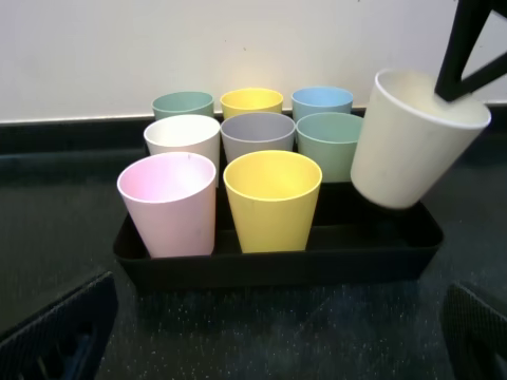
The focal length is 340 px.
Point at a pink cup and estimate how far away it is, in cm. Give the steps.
Position in the image: (166, 183)
Edge pixels: (166, 153), (166, 255)
Size in pixels = 255 - 153 = 102 px
Actual size ≈ 8.6 cm
Distance = focal length · actual size / size in pixels = 340 · 8.6 / 102 = 28.7 cm
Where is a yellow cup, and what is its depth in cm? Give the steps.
Position in the image: (271, 177)
Edge pixels: (271, 151), (276, 251)
Size in pixels = √((276 - 271)² + (251 - 151)²) = 100 px
Actual size ≈ 8.5 cm
Distance = focal length · actual size / size in pixels = 340 · 8.5 / 100 = 28.9 cm
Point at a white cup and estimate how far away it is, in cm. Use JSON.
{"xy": [419, 128], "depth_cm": 20.1}
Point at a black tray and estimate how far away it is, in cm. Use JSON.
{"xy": [354, 239], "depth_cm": 33.6}
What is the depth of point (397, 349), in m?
0.237
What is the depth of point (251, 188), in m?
0.299
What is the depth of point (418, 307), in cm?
26.7
